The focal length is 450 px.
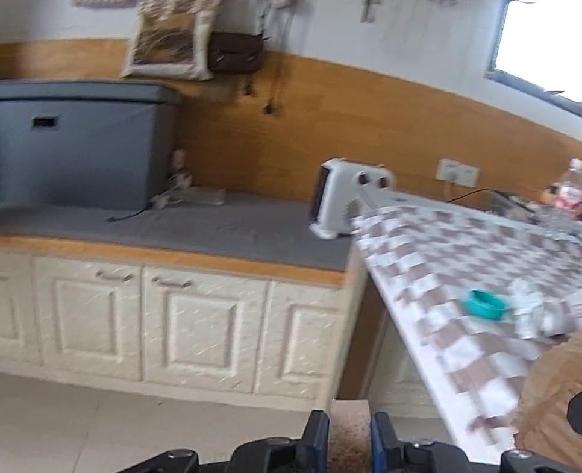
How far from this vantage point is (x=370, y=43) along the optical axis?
1525 millimetres

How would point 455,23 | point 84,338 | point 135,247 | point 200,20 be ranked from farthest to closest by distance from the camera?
point 455,23
point 200,20
point 84,338
point 135,247

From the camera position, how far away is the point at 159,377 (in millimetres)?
1256

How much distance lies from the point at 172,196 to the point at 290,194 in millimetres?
444

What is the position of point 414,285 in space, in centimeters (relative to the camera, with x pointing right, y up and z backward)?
(15.9, -6.1, -56.1)

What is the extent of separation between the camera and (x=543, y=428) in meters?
0.168

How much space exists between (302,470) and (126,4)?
1716 millimetres

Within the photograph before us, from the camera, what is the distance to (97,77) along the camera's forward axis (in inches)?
59.08

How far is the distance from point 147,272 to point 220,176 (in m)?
0.591

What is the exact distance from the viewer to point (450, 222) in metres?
0.833

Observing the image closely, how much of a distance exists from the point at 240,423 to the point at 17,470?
2.202 ft

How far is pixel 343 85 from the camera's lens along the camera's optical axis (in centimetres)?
156.4

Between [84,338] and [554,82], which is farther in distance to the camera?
[554,82]

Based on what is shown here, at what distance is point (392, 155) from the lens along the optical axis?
1.649m

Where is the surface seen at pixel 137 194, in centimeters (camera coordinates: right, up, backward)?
(-45.6, 13.4, -127.9)

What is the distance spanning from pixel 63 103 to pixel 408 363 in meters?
1.295

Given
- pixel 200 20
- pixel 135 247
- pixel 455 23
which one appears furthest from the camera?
pixel 455 23

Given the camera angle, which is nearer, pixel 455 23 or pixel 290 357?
pixel 290 357

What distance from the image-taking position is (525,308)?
44.3 centimetres

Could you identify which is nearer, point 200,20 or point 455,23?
point 200,20

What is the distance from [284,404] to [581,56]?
76.56 inches

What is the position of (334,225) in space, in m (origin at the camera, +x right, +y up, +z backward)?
(0.126, 0.032, -1.312)

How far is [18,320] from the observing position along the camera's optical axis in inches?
46.11
